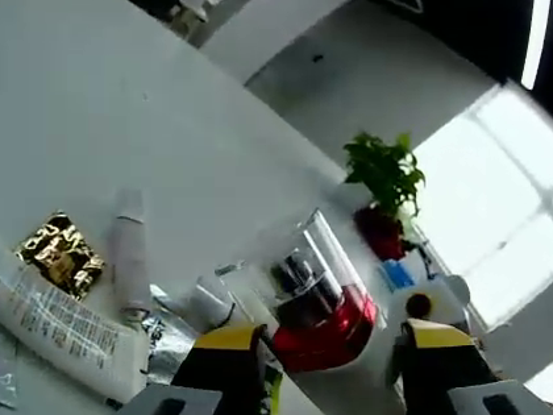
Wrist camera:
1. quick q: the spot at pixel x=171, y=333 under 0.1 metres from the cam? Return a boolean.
false
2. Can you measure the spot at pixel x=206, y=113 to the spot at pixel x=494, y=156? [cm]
238.6 centimetres
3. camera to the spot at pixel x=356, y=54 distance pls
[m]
2.693 metres
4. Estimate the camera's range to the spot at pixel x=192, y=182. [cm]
38.2 centimetres
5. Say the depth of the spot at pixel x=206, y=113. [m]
0.581 metres
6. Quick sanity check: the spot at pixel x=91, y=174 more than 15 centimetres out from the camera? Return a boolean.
true
